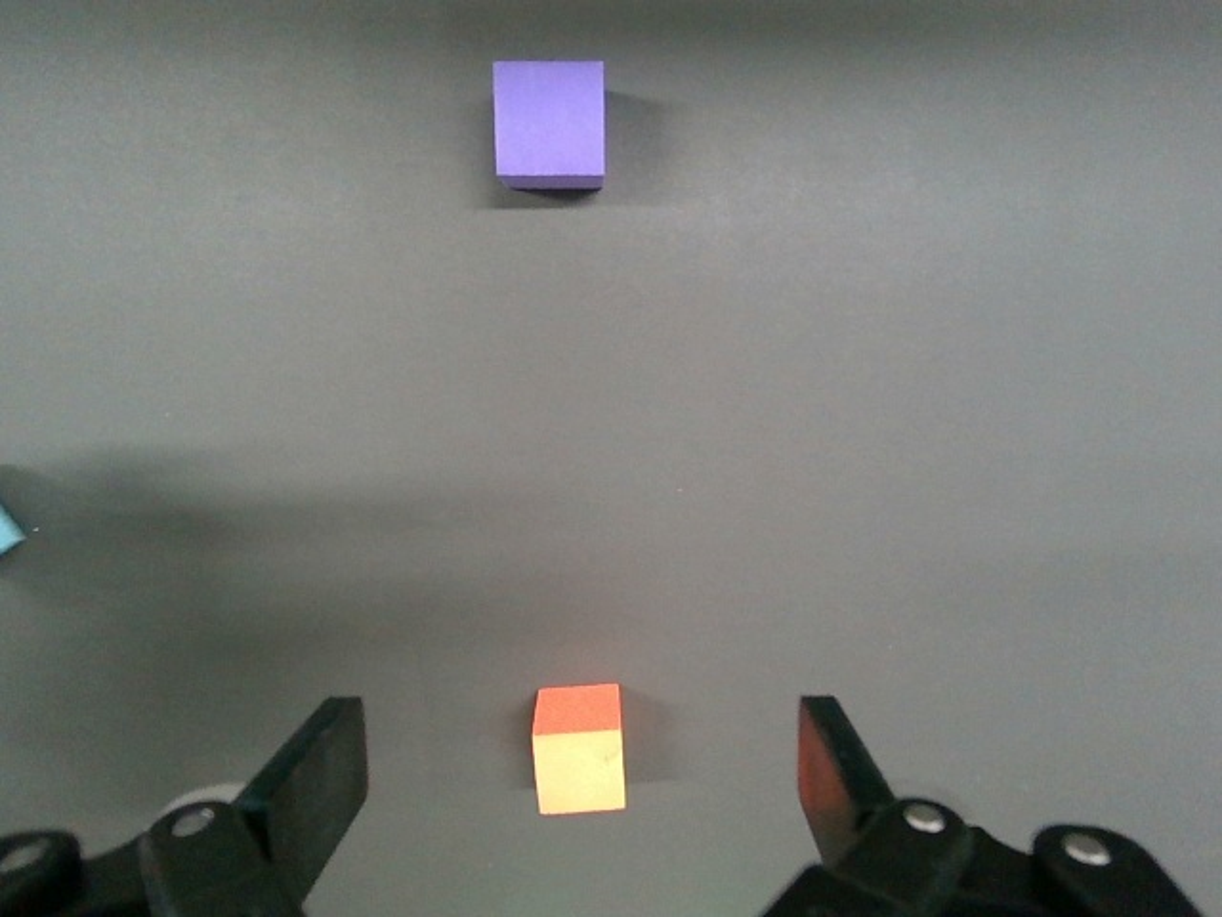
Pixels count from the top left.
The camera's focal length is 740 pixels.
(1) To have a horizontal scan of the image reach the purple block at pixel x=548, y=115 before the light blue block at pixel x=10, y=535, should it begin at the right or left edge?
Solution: right
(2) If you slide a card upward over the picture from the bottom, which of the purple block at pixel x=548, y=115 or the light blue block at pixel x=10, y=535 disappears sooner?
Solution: the light blue block
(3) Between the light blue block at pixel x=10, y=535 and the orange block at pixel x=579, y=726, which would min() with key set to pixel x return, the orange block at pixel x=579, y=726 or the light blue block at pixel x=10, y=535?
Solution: the light blue block
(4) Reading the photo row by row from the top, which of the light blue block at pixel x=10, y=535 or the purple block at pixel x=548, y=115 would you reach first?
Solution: the purple block
